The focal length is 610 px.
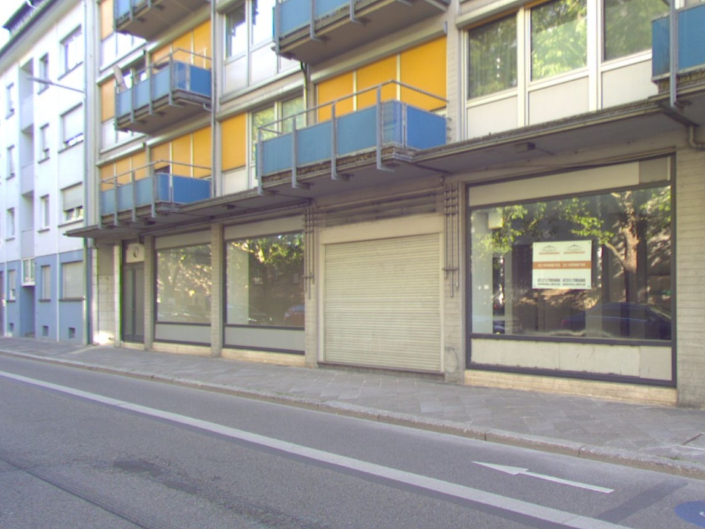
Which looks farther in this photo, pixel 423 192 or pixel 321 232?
pixel 321 232

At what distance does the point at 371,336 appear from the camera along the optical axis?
12.0 meters

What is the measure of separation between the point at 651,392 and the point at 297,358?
7991mm

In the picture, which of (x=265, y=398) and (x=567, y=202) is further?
(x=265, y=398)

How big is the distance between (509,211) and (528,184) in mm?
942

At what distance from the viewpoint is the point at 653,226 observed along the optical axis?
15010 mm

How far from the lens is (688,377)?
7.33 m

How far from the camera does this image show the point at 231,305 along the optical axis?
1643 centimetres

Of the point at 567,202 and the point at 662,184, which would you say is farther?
the point at 567,202

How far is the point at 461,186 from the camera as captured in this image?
1037 cm

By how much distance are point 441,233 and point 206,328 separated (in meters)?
8.43

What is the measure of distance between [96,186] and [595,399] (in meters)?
19.4

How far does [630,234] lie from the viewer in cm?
1448

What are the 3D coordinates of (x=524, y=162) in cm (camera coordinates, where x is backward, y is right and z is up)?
(-938, 269, 156)

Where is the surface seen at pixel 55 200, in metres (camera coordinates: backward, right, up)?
(-25.82, -11.41, 2.40)

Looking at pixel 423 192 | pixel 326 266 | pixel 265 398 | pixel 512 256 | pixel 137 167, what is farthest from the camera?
pixel 137 167

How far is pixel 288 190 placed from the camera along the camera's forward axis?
12365 mm

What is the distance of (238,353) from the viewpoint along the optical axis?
15.6 meters

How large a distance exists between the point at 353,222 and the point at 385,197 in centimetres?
101

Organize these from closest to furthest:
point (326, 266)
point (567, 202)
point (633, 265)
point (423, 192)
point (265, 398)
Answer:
point (567, 202), point (265, 398), point (423, 192), point (326, 266), point (633, 265)

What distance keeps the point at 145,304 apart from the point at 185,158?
15.2ft

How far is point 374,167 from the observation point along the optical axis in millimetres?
10121

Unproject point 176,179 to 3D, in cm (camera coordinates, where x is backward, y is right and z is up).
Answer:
(-1599, -427, 203)
